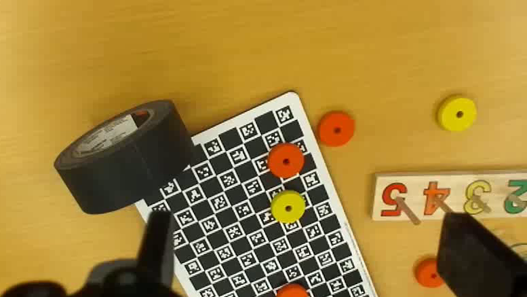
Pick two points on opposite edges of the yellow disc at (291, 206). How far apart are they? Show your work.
Actual span ~ 3.7 cm
Edge pixels: (270, 206), (304, 206)
Apparent span = 304 - 270 = 34 px
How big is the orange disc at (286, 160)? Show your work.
Actual span ~ 3.8 cm
Edge pixels: (268, 160), (304, 160)
Apparent span = 304 - 268 = 36 px
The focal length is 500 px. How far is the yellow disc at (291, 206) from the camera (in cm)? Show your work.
Depth = focal length * actual span / apparent span = 500 * 3.7 / 34 = 54.4 cm
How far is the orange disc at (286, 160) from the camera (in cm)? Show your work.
Depth = focal length * actual span / apparent span = 500 * 3.8 / 36 = 52.8 cm
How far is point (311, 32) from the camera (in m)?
0.478
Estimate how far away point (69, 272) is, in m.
0.584
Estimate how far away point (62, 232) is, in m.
0.564
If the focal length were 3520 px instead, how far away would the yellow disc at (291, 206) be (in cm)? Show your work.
Depth = focal length * actual span / apparent span = 3520 * 3.7 / 34 = 383.1 cm
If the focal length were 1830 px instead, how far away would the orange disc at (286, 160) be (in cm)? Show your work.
Depth = focal length * actual span / apparent span = 1830 * 3.8 / 36 = 193.2 cm
